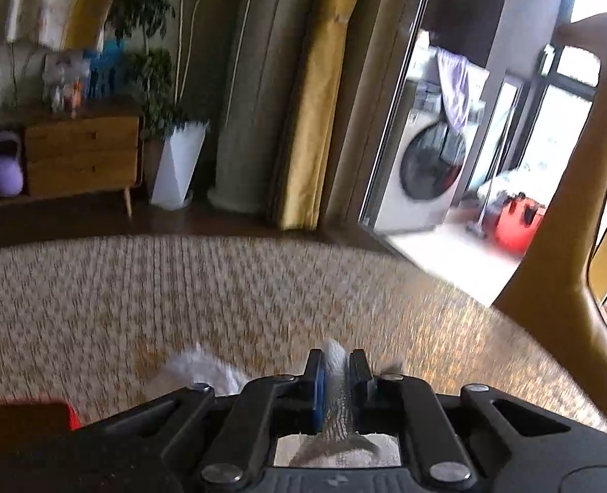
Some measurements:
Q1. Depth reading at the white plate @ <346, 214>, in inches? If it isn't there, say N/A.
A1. N/A

